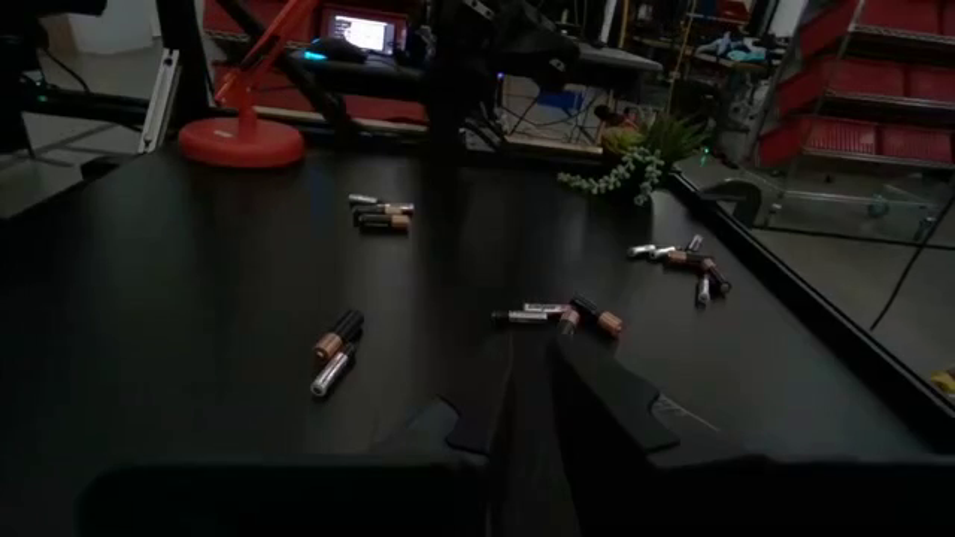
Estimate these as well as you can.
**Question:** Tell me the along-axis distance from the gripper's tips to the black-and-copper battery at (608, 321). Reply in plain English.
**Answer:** Looking down the gripper's axis, the fingertips are behind the black-and-copper battery at (608, 321) by 9.9 in.

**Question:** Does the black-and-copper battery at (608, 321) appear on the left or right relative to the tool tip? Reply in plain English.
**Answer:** To grasp the black-and-copper battery at (608, 321), the jaws have to slide right.

